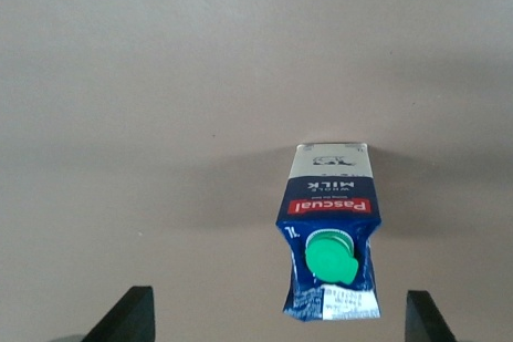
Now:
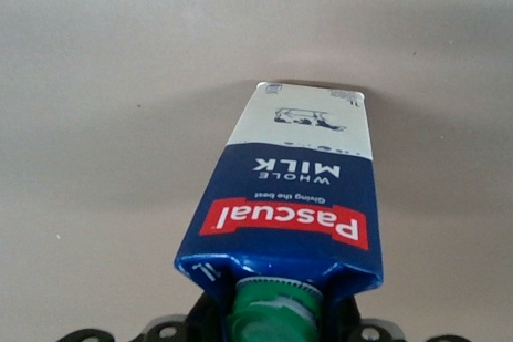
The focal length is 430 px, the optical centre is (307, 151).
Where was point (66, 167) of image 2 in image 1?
[154, 180]
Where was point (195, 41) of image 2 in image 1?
[258, 91]
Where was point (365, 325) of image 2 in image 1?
on the gripper
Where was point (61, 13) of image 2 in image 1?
[166, 70]
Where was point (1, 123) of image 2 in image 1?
[111, 145]
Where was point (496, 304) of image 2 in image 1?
[477, 298]
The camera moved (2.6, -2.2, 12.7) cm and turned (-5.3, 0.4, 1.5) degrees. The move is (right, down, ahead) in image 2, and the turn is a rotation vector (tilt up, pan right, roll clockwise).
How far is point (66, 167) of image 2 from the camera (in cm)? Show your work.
Match in image 1: (154, 180)
Lens distortion: small
With the camera's turn undone = (154, 180) rotated by (5.3, -0.4, -1.5) degrees = (151, 144)
Shift in x = 151 - 66 = 85 px
Pixels from centre = 151 - 307 = -156 px
Depth = (focal length * move right - pixels from centre * move ahead) / shift = (430 * 2.6 - (-156) * 12.7) / 85 = (1118 - (-1981.2)) / 85 = 3099.2 / 85 = 36.5 cm
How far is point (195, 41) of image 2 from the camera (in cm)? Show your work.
Match in image 1: (258, 91)
Lens distortion: small
With the camera's turn undone = (258, 91) rotated by (5.3, -0.4, -1.5) degrees = (252, 51)
Shift in x = 252 - 195 = 57 px
Pixels from centre = 252 - 307 = -55 px
Depth = (focal length * move right - pixels from centre * move ahead) / shift = (430 * 2.6 - (-55) * 12.7) / 57 = (1118 - (-698.5)) / 57 = 1816.5 / 57 = 31.9 cm
